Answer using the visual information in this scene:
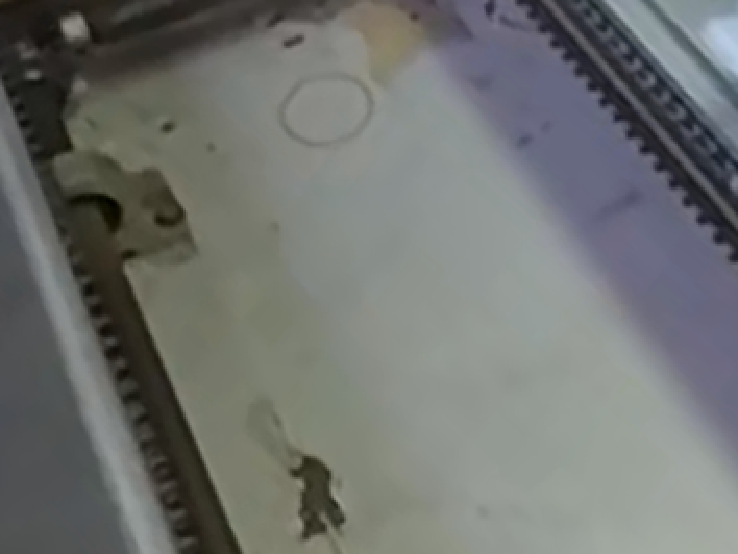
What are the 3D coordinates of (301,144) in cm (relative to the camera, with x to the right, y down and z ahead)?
(-3.0, -5.9, 68.3)

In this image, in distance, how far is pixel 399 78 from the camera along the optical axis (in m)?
0.692

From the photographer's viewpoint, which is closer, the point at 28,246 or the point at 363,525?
the point at 28,246

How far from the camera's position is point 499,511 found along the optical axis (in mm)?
539

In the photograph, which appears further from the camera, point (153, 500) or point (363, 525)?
point (363, 525)

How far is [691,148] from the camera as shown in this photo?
1.649 ft

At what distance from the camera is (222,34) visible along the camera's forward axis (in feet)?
2.384

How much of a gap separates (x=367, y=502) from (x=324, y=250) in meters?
0.125

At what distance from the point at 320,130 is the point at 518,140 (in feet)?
0.300

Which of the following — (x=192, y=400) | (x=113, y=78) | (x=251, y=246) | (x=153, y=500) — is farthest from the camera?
(x=113, y=78)

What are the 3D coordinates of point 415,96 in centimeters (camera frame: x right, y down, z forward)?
(2.1, -8.1, 68.0)

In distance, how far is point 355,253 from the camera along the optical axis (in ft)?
2.070

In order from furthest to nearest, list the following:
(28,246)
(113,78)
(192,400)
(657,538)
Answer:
(113,78)
(192,400)
(657,538)
(28,246)

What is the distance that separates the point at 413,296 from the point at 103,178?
5.31 inches

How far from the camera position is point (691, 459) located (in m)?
0.538

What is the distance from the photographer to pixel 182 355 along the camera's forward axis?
0.601 meters

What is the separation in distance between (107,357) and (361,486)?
13.1 cm

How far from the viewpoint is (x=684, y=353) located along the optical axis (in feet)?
1.851

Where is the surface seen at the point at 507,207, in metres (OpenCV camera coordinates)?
(0.057, -0.029, 0.627)

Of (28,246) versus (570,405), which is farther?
(570,405)

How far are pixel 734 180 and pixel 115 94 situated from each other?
1.093 ft

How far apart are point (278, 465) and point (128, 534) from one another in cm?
15.9

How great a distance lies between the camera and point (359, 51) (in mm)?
708
